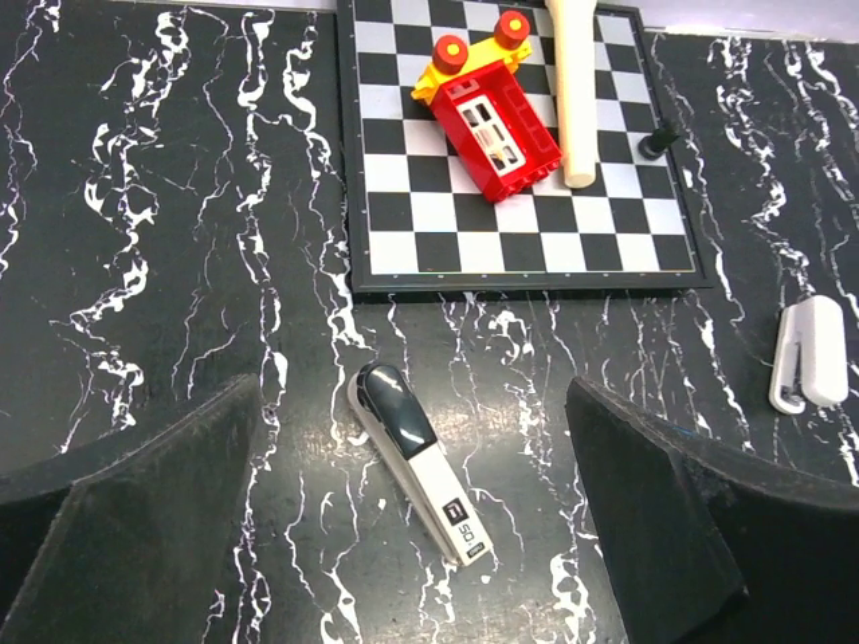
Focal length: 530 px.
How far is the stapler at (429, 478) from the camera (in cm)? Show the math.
True span ≈ 14.5 cm
Endpoints: (362, 368), (478, 558)
Apparent span = √((478 − 362)² + (558 − 368)²) = 223 px
Distance from the camera = focal length × true span / apparent span = 530 × 14.5 / 223 = 34.5 cm
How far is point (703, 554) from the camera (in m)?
0.078
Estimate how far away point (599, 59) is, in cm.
51.5
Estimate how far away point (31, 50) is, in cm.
42.3
